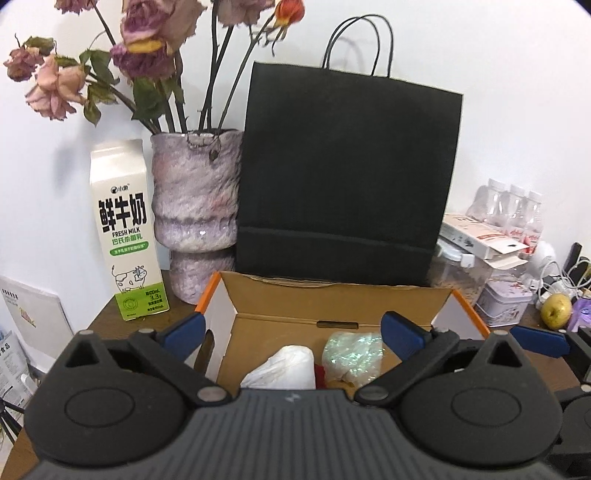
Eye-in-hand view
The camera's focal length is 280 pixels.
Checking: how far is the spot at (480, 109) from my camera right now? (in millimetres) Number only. 352
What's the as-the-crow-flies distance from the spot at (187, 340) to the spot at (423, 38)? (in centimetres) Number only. 49.6
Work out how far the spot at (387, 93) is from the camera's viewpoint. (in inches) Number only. 10.4
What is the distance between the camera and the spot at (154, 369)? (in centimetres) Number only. 6.9
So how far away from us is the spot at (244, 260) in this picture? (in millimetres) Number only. 349
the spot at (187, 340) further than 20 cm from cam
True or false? False.
